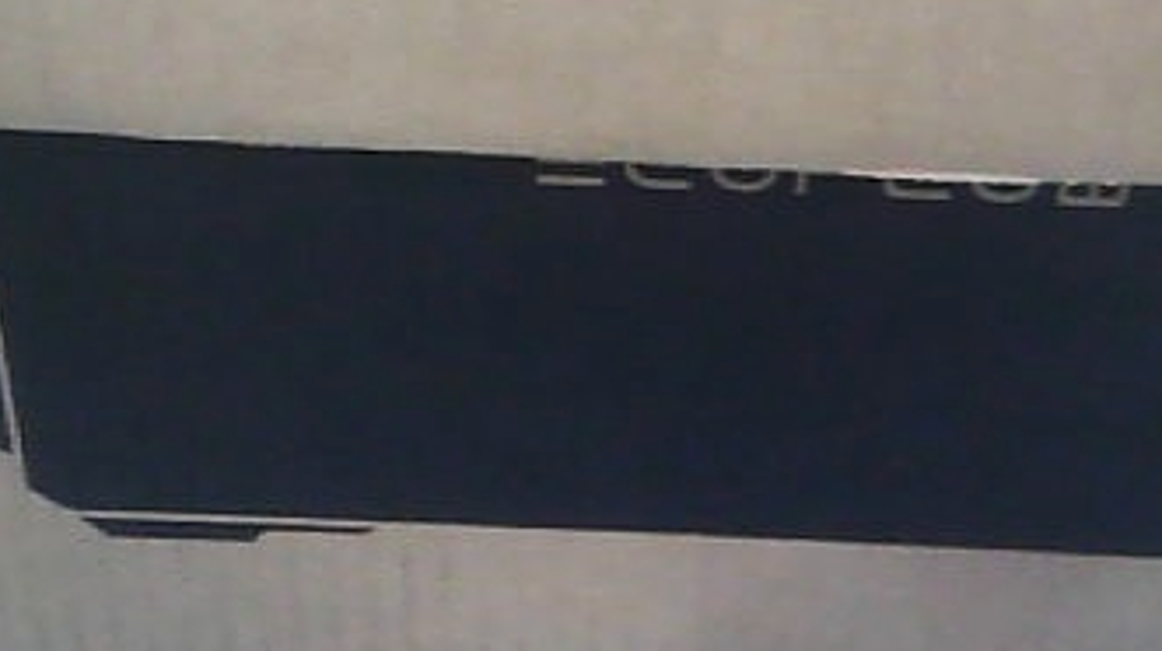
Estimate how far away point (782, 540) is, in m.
0.28
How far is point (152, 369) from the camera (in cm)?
26.2
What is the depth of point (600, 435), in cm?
26.7
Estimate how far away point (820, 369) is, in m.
0.26
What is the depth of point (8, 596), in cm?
28.7
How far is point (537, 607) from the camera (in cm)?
28.6
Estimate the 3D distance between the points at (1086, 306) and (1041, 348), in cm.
0.9
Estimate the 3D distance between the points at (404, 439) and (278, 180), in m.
0.05
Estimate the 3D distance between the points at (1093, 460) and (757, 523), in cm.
5.3
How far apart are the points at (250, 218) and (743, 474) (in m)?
0.09
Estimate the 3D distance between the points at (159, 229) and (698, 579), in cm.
10.3
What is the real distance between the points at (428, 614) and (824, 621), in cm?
6.6
